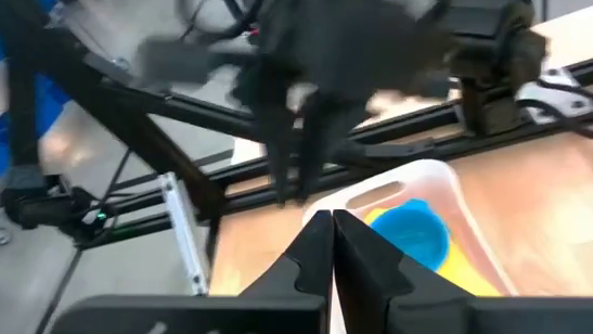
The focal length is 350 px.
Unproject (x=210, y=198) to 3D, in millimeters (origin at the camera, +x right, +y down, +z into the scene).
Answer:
(-113, 42, 464)

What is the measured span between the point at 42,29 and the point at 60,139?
321.9cm

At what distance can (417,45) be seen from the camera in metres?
0.139

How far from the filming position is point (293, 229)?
42.3 centimetres

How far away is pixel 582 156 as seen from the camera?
1.075 ft

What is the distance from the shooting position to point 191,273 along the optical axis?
42.8 centimetres

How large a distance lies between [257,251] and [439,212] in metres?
0.219

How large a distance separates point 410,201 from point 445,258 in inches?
2.38

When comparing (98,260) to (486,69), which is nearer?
(486,69)

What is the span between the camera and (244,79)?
175mm

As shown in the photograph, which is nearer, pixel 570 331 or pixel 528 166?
pixel 570 331

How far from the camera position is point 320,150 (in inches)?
8.00

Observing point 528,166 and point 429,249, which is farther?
point 528,166

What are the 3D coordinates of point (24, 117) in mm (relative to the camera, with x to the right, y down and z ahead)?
(-317, -57, 403)

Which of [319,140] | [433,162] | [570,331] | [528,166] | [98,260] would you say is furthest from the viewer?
[98,260]

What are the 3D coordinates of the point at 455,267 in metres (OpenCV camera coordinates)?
(0.116, 0.073, 0.255)

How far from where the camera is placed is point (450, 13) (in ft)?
0.940

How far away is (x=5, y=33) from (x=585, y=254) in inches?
19.58

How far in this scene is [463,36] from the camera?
0.927 ft

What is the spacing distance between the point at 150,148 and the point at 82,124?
3.080 m

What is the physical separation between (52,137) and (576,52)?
3607mm

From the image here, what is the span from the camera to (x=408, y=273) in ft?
0.213

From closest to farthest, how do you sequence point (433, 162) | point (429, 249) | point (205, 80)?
point (205, 80), point (429, 249), point (433, 162)
